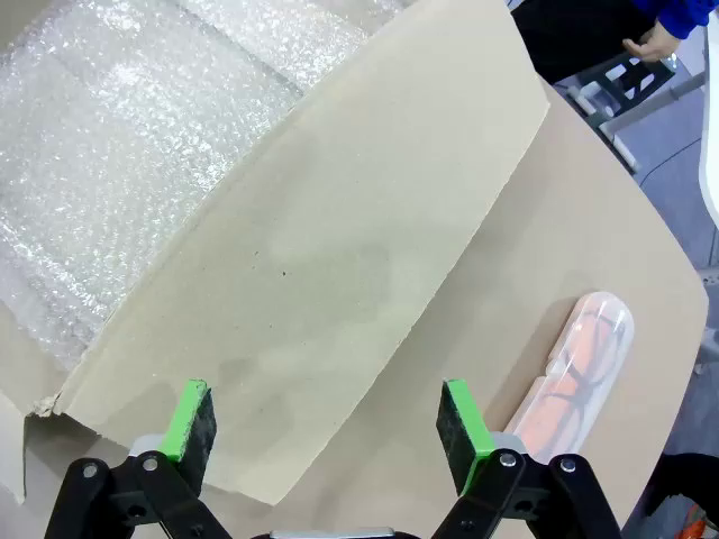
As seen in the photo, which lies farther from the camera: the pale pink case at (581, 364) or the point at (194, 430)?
the pale pink case at (581, 364)
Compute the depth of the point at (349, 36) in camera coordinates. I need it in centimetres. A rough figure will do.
26 cm
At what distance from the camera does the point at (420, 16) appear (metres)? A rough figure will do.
0.18 m
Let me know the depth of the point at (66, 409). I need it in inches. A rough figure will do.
5 in
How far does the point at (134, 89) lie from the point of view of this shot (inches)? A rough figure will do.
9 in
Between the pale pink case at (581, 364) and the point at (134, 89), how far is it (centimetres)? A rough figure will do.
39 cm
